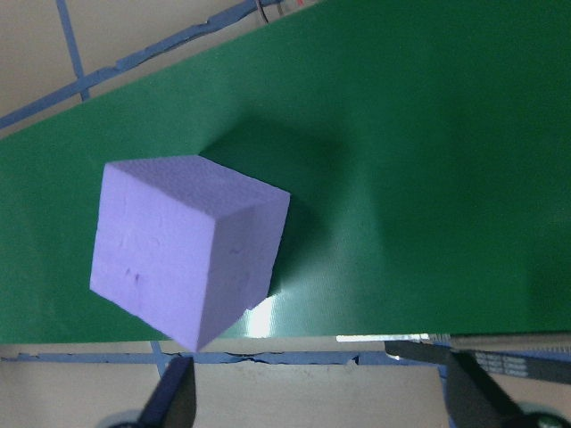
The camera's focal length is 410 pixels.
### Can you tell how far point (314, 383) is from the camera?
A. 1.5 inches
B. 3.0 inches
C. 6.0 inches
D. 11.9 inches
D

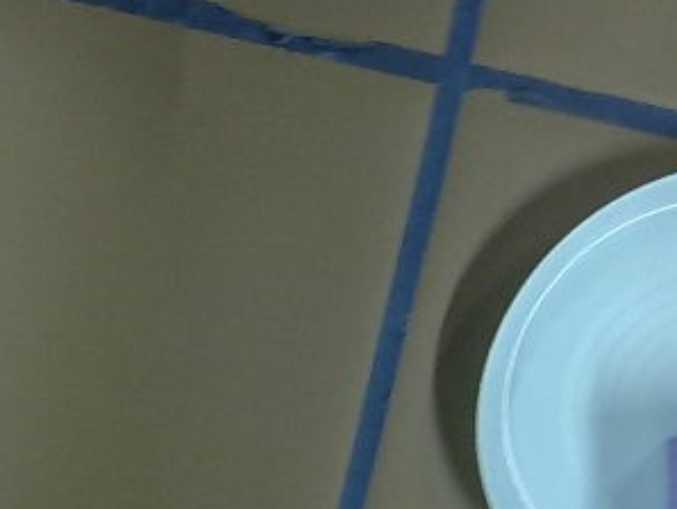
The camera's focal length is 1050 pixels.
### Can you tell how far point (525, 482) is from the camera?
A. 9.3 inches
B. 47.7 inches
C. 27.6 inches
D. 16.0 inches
D

